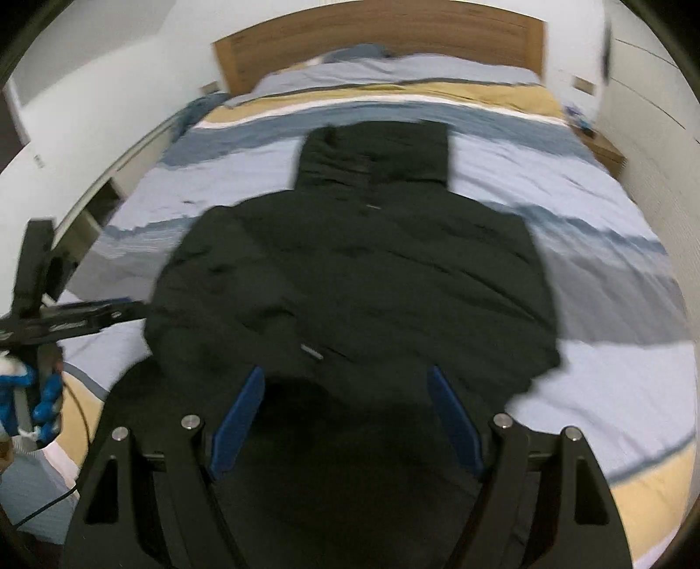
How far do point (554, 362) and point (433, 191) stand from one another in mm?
296

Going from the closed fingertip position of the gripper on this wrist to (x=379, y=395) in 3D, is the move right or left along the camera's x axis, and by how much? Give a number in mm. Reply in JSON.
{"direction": "right", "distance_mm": 23}

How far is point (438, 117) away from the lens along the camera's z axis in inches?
25.02

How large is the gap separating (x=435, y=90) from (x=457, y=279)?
3.191ft

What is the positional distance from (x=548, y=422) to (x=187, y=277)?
444 mm

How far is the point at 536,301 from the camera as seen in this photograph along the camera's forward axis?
20.1 cm

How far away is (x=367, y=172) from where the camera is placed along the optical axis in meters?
0.406

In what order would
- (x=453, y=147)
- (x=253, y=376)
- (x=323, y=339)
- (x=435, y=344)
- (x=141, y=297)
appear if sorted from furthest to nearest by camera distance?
(x=453, y=147) → (x=141, y=297) → (x=323, y=339) → (x=435, y=344) → (x=253, y=376)

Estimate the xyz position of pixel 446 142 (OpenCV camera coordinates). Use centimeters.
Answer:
(17.0, -25.9, 38.3)

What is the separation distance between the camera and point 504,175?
433mm

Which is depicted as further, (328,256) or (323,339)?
(328,256)

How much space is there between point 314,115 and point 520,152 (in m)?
0.646

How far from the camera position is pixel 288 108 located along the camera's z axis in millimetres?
858

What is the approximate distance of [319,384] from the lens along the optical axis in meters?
0.208

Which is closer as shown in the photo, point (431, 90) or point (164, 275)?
point (164, 275)

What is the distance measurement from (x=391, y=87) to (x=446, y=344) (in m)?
1.065

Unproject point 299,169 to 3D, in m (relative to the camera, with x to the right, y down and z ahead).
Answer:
(-0.084, -0.225, 0.441)

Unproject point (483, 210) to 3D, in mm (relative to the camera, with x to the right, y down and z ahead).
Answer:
(180, -111, 309)

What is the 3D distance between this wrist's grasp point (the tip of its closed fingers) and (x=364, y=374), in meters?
0.079

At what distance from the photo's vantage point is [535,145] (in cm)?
51.1

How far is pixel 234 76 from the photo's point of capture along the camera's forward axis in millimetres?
1086

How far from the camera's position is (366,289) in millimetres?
237

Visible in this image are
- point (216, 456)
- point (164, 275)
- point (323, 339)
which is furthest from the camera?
point (164, 275)

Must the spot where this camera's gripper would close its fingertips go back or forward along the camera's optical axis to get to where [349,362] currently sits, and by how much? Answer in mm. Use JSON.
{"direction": "forward", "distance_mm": 83}

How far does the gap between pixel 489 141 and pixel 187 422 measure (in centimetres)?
74.2

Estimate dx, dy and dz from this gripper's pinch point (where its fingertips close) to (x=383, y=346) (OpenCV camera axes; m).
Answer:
(0.028, 0.004, 0.079)

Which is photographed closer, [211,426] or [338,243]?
[211,426]
